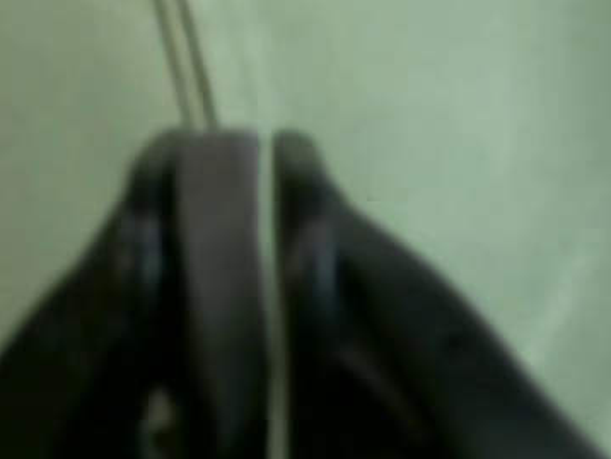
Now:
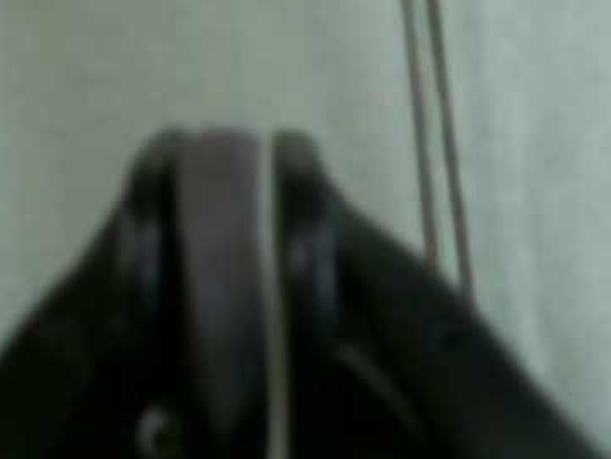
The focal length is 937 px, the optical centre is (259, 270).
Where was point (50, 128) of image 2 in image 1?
out of view
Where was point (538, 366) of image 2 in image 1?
hidden
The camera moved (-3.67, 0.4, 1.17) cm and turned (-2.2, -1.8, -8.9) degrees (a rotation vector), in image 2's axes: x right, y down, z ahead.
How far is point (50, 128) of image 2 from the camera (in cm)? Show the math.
Same point in image 1: out of view, so can't triangulate
Estimated depth ≈ 19.2 cm
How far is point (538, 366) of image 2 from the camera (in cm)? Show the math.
Same point in image 1: hidden, so can't triangulate
Estimated depth ≈ 19.8 cm
